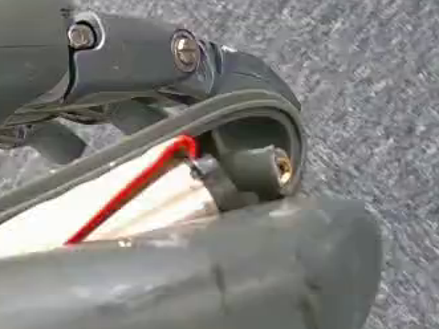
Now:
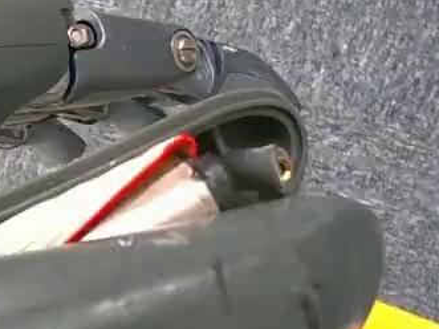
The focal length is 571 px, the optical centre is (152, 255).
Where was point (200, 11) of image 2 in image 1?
[304, 28]
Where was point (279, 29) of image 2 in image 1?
[369, 82]
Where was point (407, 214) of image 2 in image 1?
[405, 310]
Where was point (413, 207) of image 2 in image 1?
[413, 306]
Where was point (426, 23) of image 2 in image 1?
out of view
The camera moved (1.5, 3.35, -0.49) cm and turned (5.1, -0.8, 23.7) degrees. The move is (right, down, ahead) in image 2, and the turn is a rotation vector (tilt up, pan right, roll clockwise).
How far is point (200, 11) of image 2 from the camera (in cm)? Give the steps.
Match in image 1: (304, 28)
Lens distortion: small
Without the rotation = (304, 28) rotated by (-5.1, 0.8, -23.7) degrees = (216, 42)
Parallax in y = 42 − 11 = 31 px
Pixels from centre = 42 − 255 = -213 px
Depth = (focal length × move down − pixels from centre × move ahead) ÷ parallax = (571 × 3.35 − (-213) × (-0.49)) ÷ 31 = (1912.85 − 104.37) ÷ 31 = 1808.48 ÷ 31 = 58.3 cm
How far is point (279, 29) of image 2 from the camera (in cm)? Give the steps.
Match in image 1: (369, 82)
Lens distortion: small
Without the rotation = (369, 82) rotated by (-5.1, 0.8, -23.7) degrees = (296, 62)
Parallax in y = 62 − 29 = 33 px
Pixels from centre = 62 − 255 = -193 px
Depth = (focal length × move down − pixels from centre × move ahead) ÷ parallax = (571 × 3.35 − (-193) × (-0.49)) ÷ 33 = (1912.85 − 94.57) ÷ 33 = 1818.28 ÷ 33 = 55.1 cm
